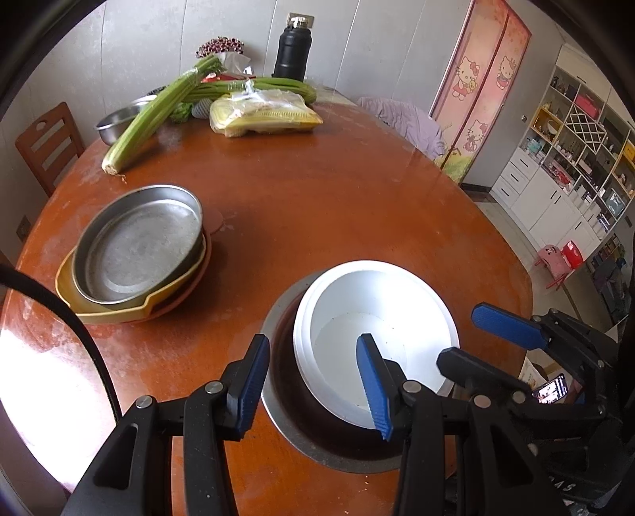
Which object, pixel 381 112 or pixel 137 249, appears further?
pixel 381 112

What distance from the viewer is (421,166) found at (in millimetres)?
454

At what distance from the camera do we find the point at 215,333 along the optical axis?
18.0 cm

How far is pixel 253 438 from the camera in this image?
0.139 metres

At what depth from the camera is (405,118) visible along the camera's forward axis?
110.4cm

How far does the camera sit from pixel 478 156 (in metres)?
1.813

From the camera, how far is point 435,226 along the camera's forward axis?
0.323m

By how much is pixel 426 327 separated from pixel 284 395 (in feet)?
0.348

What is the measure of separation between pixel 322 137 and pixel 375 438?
0.498 m

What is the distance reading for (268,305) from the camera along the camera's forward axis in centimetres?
20.3

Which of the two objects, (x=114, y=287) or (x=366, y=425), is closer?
(x=366, y=425)

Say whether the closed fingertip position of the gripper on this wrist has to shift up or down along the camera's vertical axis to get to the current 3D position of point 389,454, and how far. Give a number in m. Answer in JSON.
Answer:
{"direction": "down", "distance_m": 0.069}

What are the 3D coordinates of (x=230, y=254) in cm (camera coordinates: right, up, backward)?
(-8.2, 2.2, -22.7)

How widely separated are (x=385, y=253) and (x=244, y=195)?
0.604ft

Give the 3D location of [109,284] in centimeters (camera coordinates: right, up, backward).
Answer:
(-17.7, -0.6, -15.5)

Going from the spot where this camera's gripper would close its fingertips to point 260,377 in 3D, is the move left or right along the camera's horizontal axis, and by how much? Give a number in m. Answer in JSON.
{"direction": "left", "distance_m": 0.023}

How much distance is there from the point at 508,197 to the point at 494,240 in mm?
2885

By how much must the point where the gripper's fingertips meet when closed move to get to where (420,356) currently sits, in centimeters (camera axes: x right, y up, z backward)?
(7.5, -2.1, -2.4)

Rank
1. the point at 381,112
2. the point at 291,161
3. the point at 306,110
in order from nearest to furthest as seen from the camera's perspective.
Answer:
the point at 291,161
the point at 306,110
the point at 381,112

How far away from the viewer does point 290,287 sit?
16.5cm

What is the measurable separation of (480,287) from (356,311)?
20.6 cm

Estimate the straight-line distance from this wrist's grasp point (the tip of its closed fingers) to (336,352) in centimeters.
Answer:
4.2

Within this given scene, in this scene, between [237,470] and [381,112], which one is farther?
[381,112]

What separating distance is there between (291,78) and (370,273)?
2.479ft

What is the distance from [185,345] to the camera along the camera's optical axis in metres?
0.167

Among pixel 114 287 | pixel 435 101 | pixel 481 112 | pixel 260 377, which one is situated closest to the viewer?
pixel 260 377

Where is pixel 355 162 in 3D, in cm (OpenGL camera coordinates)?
(7.1, 20.2, -39.0)
